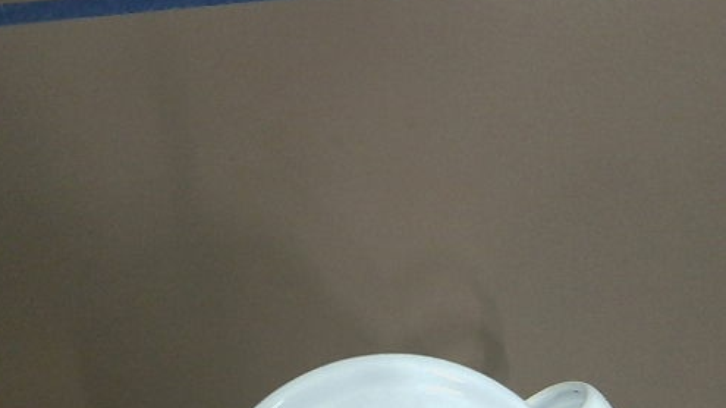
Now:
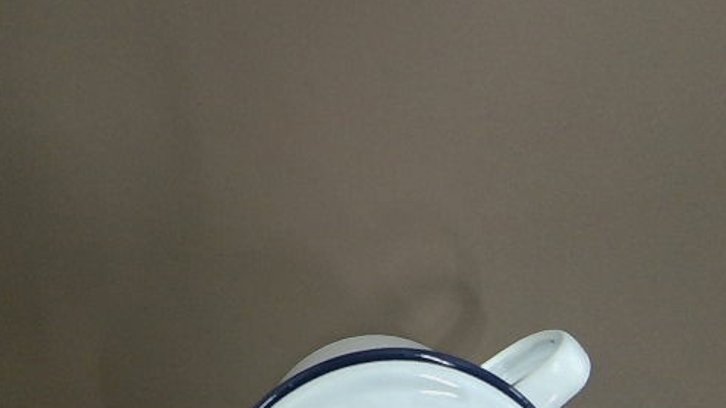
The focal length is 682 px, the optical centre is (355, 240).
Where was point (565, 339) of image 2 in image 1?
[590, 393]
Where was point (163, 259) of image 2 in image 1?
[195, 308]
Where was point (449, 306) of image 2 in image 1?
[473, 353]
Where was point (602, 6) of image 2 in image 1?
[618, 62]
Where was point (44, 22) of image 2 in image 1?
[82, 81]
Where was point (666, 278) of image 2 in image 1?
[685, 325]
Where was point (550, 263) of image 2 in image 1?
[571, 311]
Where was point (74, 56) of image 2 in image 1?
[110, 114]
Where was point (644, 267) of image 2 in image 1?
[663, 315]
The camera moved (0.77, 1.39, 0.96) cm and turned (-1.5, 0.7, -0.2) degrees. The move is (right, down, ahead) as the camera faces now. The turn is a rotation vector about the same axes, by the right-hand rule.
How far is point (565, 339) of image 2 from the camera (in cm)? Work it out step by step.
Match in image 1: (590, 393)
Lens distortion: small
Corrected for the turn = (590, 393) rotated by (1.5, -0.7, 0.2) degrees = (579, 375)
Disparity in y = 375 - 339 = 36 px
Pixels from centre = 375 - 240 = 135 px
Depth = (focal length * move down - pixels from centre * move ahead) / disparity = (682 * 1.39 - 135 * 0.96) / 36 = (947.98 - 129.6) / 36 = 818.38 / 36 = 22.7 cm
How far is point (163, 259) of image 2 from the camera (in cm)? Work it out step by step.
Match in image 1: (195, 308)
Lens distortion: small
Corrected for the turn = (195, 308) rotated by (1.5, -0.7, 0.2) degrees = (186, 290)
Disparity in y = 290 - 259 = 31 px
Pixels from centre = 290 - 240 = 50 px
Depth = (focal length * move down - pixels from centre * move ahead) / disparity = (682 * 1.39 - 50 * 0.96) / 31 = (947.98 - 48) / 31 = 899.98 / 31 = 29.0 cm
